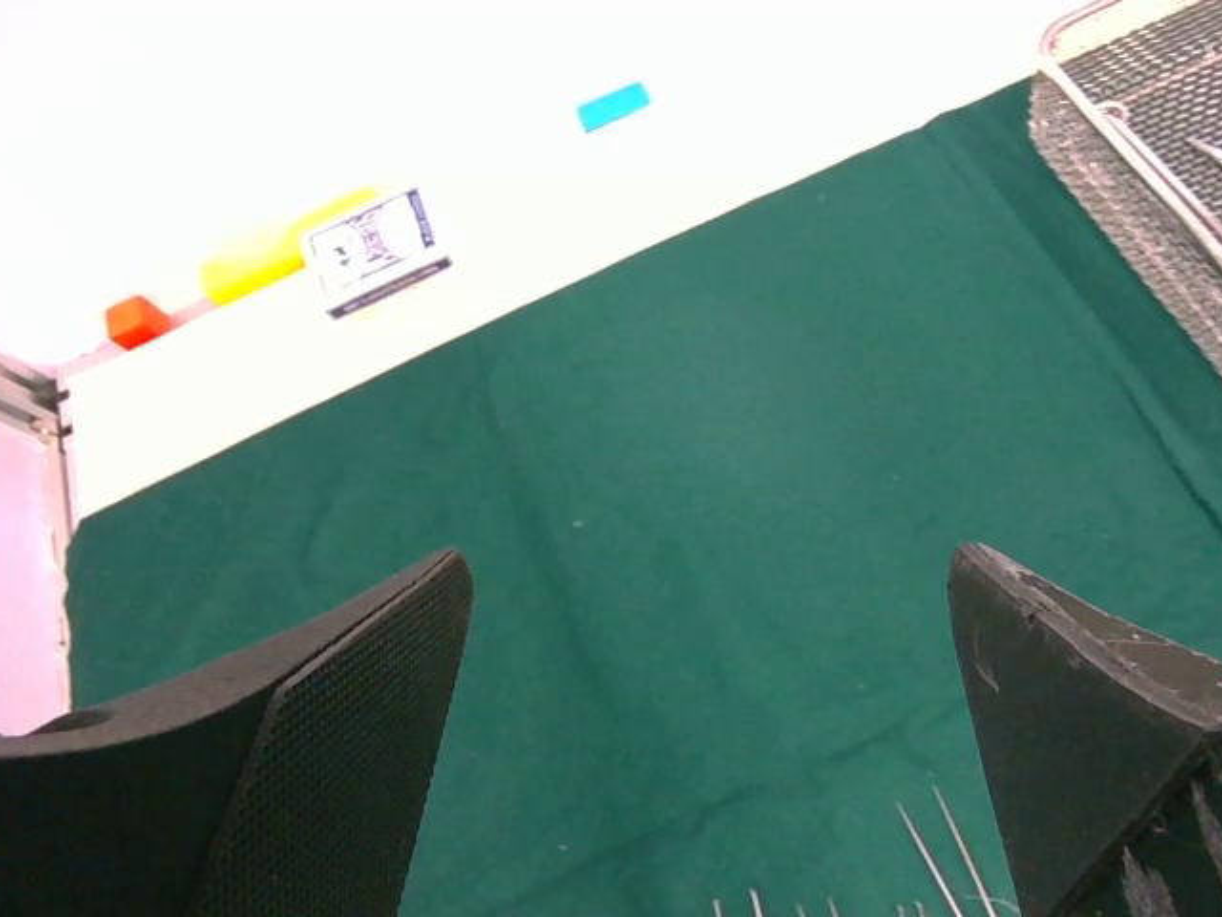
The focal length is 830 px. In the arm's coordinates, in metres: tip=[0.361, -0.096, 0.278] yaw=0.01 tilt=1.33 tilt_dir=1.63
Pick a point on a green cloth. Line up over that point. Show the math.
Green cloth: pixel (877, 377)
Where the gripper would land: (813, 742)
Error right in the picture ≈ 0.045 m
Error up in the picture ≈ 0.185 m
Picture right, in the arm's axes = (cos(yaw), sin(yaw)) = (cos(0.01), sin(0.01)) = (1.000, 0.010)
Picture up, in the arm's axes = (-sin(yaw), cos(yaw)) = (-0.010, 1.000)
Move = error right · picture right + error up · picture up = 0.045 · (1.000, 0.010) + 0.185 · (-0.010, 1.000) = (0.043, 0.185) m
Goal = tip + move = (0.361, -0.096) + (0.043, 0.185) = (0.404, 0.089) m
Distance to move = √(0.043² + 0.185²) = 0.190 m
Already lined up (within 0.02 m)? 0.190 ≥ 0.02, so no
